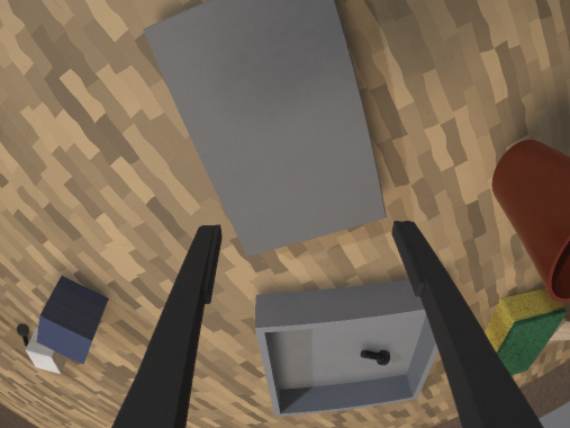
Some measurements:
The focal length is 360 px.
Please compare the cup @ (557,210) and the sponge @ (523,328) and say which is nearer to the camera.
The cup
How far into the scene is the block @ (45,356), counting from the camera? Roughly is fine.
About 28 centimeters
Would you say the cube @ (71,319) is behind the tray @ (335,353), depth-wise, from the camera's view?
No
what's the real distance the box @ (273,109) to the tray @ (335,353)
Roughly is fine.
About 25 centimeters
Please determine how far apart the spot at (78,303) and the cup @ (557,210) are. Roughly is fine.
About 34 centimeters
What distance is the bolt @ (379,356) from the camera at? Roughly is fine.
About 32 centimeters
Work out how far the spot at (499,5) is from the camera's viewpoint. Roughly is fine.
About 16 centimeters
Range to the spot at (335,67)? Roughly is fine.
About 16 centimeters
